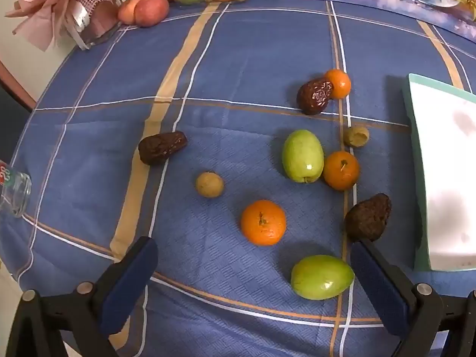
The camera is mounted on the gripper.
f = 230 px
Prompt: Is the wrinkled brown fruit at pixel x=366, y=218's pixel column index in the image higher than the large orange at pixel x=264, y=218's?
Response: yes

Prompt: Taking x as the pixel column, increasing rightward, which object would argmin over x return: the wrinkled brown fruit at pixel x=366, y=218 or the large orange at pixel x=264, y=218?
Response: the large orange

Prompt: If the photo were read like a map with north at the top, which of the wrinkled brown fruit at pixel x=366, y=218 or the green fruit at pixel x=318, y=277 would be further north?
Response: the wrinkled brown fruit

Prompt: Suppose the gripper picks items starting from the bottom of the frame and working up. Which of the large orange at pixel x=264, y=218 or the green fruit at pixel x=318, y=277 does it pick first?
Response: the green fruit

